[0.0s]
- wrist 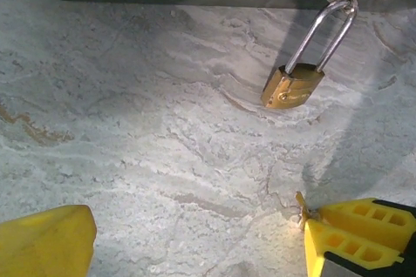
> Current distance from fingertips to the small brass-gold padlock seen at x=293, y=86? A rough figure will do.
approx. 102mm
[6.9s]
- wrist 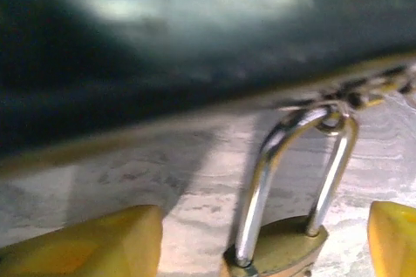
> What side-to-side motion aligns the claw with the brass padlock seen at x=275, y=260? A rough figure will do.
right: 3mm
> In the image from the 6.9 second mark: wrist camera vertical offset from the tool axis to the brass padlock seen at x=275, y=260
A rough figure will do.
down: 4mm
